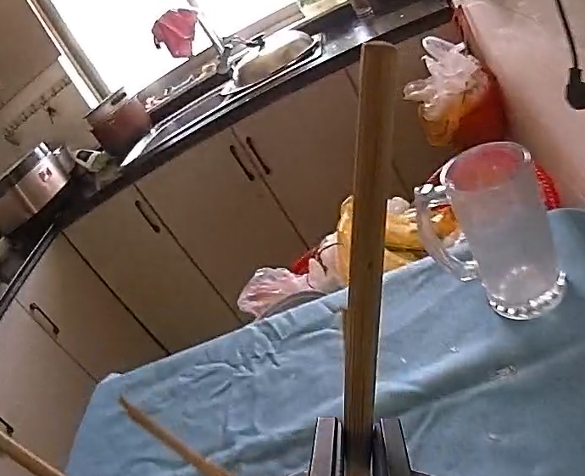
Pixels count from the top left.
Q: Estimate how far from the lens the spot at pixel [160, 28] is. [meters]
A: 1.649 m
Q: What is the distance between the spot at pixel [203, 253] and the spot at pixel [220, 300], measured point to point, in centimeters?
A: 20.4 cm
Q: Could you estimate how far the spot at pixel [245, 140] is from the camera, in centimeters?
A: 150.0 cm
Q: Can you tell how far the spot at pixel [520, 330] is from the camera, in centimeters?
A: 44.1 cm
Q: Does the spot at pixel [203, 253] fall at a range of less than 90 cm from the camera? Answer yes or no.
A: No
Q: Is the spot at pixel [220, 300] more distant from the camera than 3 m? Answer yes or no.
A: No
